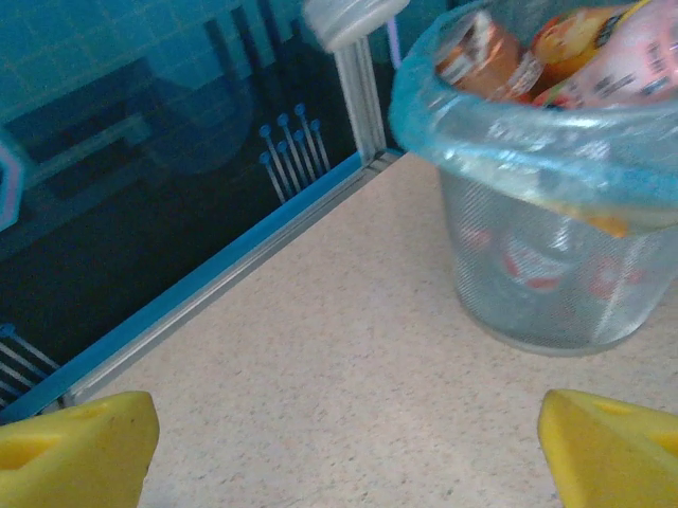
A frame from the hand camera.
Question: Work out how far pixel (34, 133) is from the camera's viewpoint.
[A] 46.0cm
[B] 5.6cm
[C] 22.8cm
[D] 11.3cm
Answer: A

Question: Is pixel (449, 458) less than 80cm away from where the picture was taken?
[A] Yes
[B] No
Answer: A

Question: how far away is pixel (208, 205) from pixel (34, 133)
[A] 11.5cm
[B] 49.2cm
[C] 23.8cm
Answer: C

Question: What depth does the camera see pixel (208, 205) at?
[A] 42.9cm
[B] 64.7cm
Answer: B

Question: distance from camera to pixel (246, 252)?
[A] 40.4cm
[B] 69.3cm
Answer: B

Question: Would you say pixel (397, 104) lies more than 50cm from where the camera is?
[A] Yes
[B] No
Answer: B

